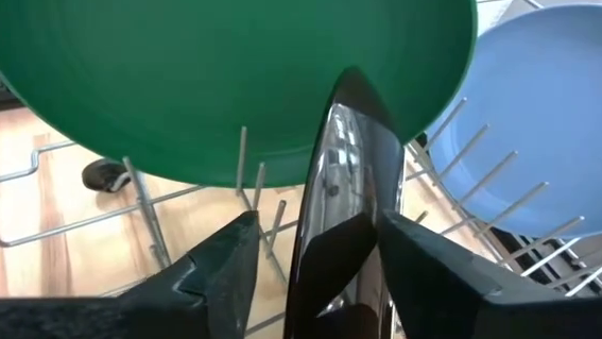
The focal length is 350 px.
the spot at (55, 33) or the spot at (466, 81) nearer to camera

The spot at (55, 33)

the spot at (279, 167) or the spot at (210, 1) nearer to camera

The spot at (210, 1)

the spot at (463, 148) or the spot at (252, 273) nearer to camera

The spot at (252, 273)

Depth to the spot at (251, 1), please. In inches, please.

7.0 inches

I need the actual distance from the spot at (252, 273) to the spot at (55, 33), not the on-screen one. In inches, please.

6.0 inches

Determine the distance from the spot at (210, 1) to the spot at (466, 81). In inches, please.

10.8 inches

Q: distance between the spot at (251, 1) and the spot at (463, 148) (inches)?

10.5 inches

